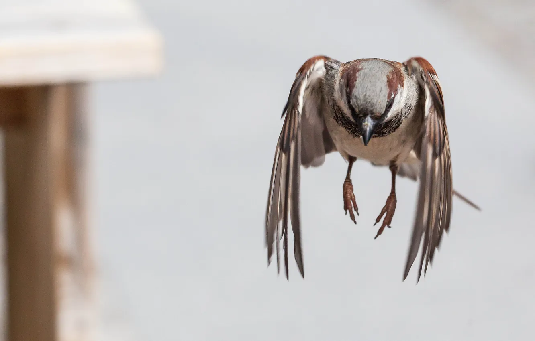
Tell me the distance from the viewpoint to the sparrow at (371, 136). I need it in mm. -> 387
Give me the width of the sparrow at (371, 136), please. I need it in mm. -> 67
